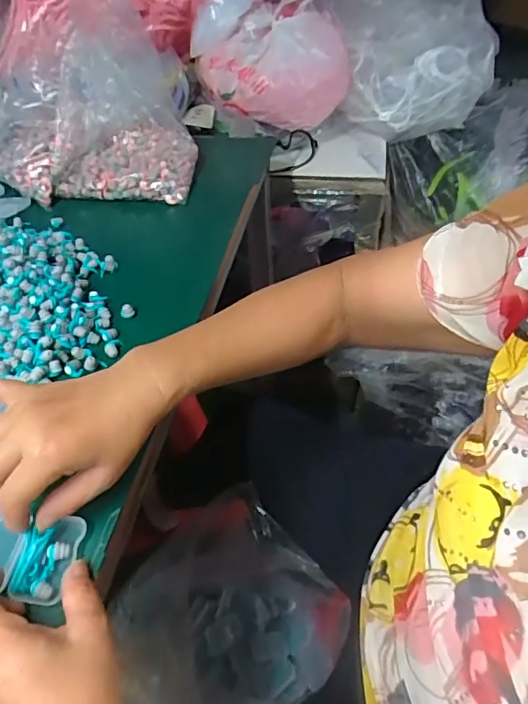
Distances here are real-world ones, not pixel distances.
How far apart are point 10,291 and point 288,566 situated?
59.0 cm

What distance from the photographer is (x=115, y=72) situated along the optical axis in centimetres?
66.5

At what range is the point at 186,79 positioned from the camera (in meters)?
0.878

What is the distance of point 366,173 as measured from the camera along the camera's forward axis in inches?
34.04

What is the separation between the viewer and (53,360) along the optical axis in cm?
44.2

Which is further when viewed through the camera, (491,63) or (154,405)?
(491,63)

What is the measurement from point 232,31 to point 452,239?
693 millimetres

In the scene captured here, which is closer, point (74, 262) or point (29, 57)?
point (74, 262)

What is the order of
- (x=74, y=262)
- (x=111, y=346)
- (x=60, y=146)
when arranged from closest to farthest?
(x=111, y=346) < (x=74, y=262) < (x=60, y=146)

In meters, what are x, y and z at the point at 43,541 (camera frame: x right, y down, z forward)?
(-0.148, 0.127, 0.330)

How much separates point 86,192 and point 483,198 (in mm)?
666

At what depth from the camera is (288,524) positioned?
1.892 ft

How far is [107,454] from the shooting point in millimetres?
313

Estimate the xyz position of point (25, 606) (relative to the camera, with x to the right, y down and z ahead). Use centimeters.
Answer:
(-15.0, 16.0, 31.0)

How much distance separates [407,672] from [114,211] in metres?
0.609

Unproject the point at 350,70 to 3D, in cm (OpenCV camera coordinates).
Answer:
(15.3, -50.1, 86.4)

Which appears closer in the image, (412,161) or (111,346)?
(111,346)

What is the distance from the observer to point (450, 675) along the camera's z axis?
28.5 cm

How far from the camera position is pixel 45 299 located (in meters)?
0.472

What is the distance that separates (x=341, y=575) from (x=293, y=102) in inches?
27.89

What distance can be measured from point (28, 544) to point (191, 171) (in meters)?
0.509

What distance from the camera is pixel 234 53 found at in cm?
78.7

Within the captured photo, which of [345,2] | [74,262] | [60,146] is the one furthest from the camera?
[345,2]
